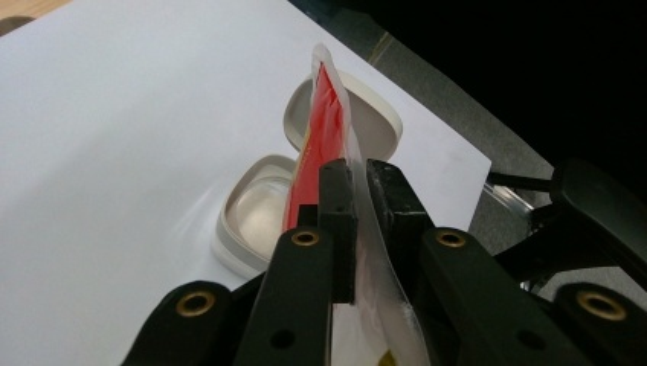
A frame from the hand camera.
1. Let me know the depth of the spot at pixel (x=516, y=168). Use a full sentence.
Along the camera's viewing axis, the spot at pixel (x=516, y=168) is 1.360 m out.
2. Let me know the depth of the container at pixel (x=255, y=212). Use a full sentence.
Along the camera's viewing axis, the container at pixel (x=255, y=212) is 0.324 m out.
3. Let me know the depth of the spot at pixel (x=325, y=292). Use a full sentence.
Along the camera's viewing axis, the spot at pixel (x=325, y=292) is 0.060 m out.
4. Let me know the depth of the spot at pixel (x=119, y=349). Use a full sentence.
Along the camera's viewing axis, the spot at pixel (x=119, y=349) is 0.251 m out.
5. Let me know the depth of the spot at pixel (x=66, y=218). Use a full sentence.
Along the camera's viewing axis, the spot at pixel (x=66, y=218) is 0.268 m out.
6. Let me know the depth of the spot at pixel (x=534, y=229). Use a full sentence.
Along the camera's viewing axis, the spot at pixel (x=534, y=229) is 1.308 m out.
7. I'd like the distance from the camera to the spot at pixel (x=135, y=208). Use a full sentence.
The distance from the camera to the spot at pixel (x=135, y=208) is 0.289 m.
